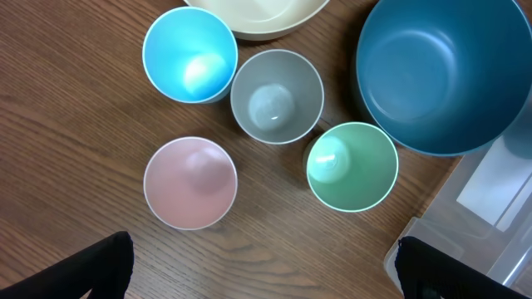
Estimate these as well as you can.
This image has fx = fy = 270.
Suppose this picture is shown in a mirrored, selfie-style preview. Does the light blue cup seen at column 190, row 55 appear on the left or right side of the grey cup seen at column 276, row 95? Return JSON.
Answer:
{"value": "right"}
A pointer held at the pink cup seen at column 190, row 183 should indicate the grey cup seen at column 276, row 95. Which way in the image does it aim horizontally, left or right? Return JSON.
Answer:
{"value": "right"}
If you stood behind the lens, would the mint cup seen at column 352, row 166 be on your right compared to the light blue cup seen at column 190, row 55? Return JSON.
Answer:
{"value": "yes"}
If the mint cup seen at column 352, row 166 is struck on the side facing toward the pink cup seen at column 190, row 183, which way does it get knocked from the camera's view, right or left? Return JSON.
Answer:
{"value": "right"}
